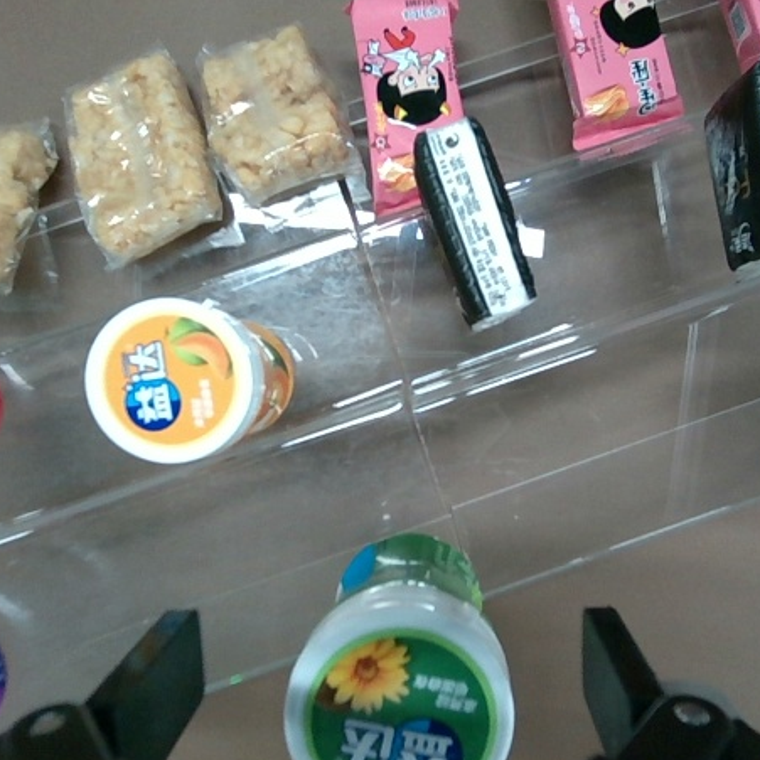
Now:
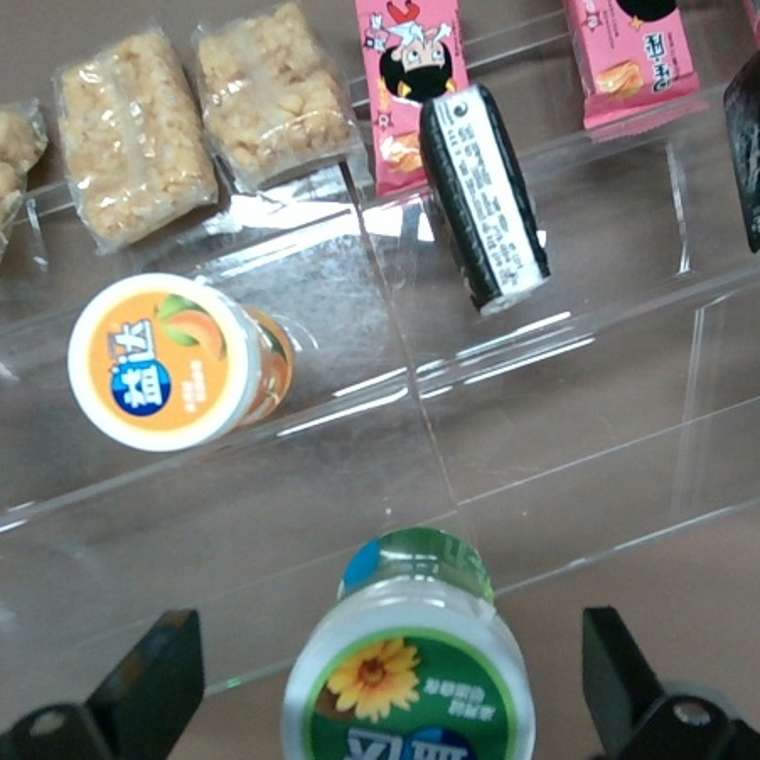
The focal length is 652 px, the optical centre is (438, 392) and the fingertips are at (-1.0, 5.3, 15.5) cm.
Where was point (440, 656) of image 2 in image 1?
[429, 654]
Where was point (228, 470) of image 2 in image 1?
[233, 480]
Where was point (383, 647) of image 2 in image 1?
[376, 647]
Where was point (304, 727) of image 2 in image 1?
[305, 719]
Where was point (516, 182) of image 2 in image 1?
[504, 209]
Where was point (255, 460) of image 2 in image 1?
[259, 470]
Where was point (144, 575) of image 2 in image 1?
[153, 577]
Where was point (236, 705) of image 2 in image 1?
[240, 700]
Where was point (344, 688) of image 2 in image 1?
[341, 683]
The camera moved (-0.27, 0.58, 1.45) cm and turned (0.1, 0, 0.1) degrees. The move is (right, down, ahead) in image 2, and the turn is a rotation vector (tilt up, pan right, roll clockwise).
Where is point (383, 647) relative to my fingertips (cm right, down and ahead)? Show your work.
Same point in image 1: (376, 647)
Lens distortion: small
Corrected for the turn = (376, 647) rotated by (-0.1, 0, -0.1) degrees = (376, 648)
Disparity in x = 376 - 383 = -7 px, too small to triangulate
Depth ≈ 13.6 cm
Right of the camera = (x - centre x) × depth / focal length = (383 - 438) × 13.6 / 652 = -1.1 cm
Down from the camera = (y - centre y) × depth / focal length = (647 - 392) × 13.6 / 652 = 5.3 cm
From the fingertips = (right, down, depth) - fingertips = (-1.1, 5.3, 13.6) - (-1.0, 5.3, 15.5) = (-0.1, 0.0, -1.9) cm
Is that point where the fingertips would close? yes
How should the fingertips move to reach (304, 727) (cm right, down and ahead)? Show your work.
Same point in image 1: (305, 719)
Lens distortion: small
Corrected for the turn = (305, 719) rotated by (-0.1, 0, -0.1) degrees = (305, 721)
Disparity in y = 721 - 727 = -6 px, too small to triangulate
Depth ≈ 13.6 cm
Right of the camera = (x - centre x) × depth / focal length = (304 - 438) × 13.6 / 652 = -2.8 cm
Down from the camera = (y - centre y) × depth / focal length = (727 - 392) × 13.6 / 652 = 7.0 cm
From the fingertips = (right, down, depth) - fingertips = (-2.8, 7.0, 13.6) - (-1.0, 5.3, 15.5) = (-1.8, 1.7, -1.9) cm
Is that point where the fingertips would close? maybe
